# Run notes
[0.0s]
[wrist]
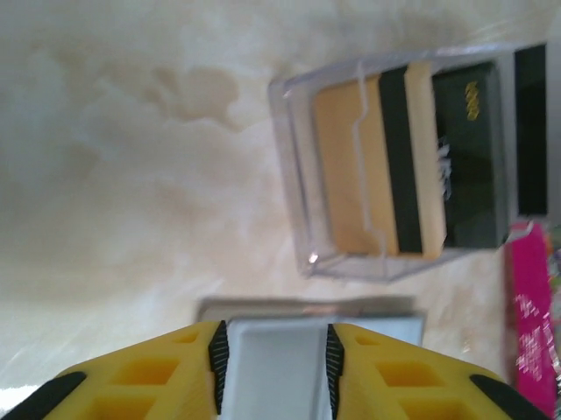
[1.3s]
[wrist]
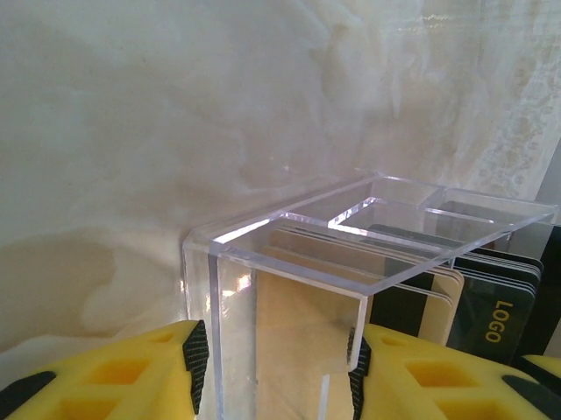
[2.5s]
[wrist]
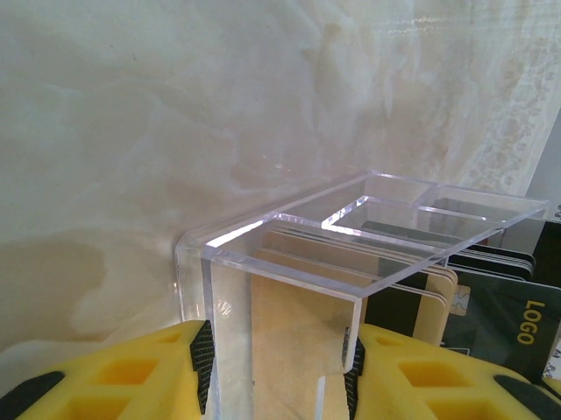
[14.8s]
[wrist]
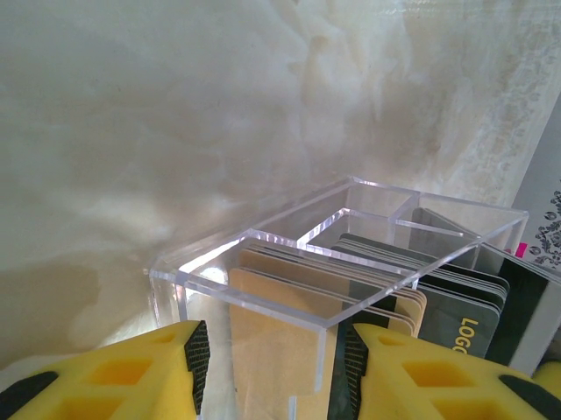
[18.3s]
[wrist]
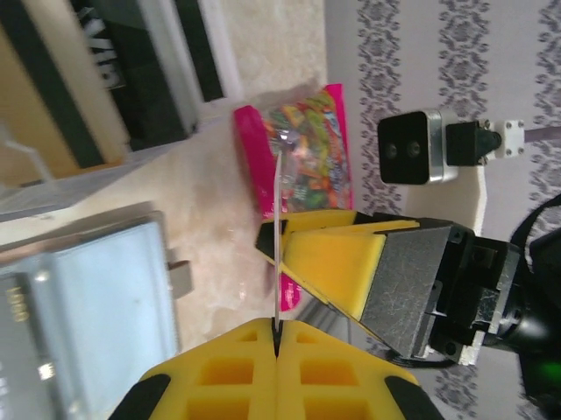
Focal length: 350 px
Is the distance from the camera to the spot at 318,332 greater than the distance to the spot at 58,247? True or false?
false
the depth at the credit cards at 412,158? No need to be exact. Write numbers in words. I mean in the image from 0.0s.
one hundred fifty-eight millimetres
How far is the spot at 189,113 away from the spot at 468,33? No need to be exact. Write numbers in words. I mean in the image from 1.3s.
one hundred sixty-six millimetres
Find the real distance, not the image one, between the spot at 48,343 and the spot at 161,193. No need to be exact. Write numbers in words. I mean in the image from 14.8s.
forty-three millimetres
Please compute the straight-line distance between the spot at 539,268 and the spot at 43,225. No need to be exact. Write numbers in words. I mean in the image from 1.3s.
one hundred thirty-two millimetres
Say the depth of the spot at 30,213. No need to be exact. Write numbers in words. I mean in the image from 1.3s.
sixty-six millimetres
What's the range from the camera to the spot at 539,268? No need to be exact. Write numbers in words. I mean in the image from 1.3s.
one hundred three millimetres
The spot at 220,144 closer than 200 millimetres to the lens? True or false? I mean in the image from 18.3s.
false
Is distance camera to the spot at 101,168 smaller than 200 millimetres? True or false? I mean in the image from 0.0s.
true
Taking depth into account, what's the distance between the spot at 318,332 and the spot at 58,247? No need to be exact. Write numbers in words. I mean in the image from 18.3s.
one hundred fifty millimetres
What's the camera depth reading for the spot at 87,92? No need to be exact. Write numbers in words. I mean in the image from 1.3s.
sixty-six millimetres
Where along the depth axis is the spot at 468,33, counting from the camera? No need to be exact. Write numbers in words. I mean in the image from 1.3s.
one hundred seventy-four millimetres
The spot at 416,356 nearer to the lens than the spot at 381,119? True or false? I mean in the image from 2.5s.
true
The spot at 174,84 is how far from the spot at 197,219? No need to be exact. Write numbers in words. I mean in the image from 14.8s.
thirty-seven millimetres
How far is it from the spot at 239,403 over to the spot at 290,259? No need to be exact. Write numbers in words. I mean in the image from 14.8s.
seventy-three millimetres
